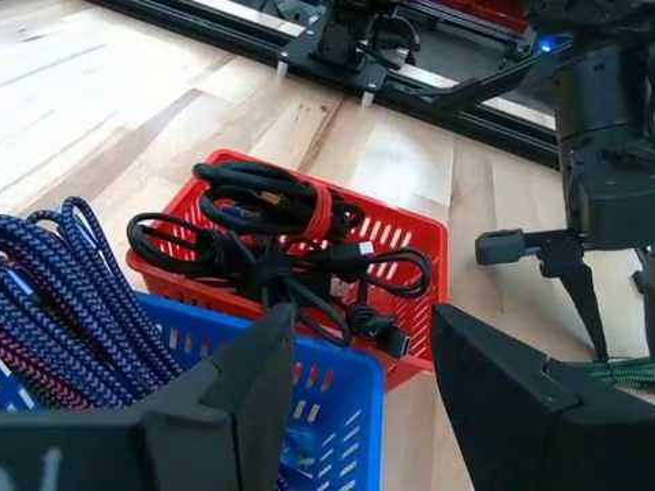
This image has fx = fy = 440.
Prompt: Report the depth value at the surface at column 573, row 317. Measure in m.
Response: 0.340 meters

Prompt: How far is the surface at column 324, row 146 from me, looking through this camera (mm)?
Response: 431 millimeters

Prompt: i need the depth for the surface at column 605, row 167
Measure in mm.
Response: 259 millimeters

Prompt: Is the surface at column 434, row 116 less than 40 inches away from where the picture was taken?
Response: Yes

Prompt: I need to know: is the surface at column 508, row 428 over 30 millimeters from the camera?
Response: Yes

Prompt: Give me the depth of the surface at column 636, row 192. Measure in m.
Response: 0.234 meters

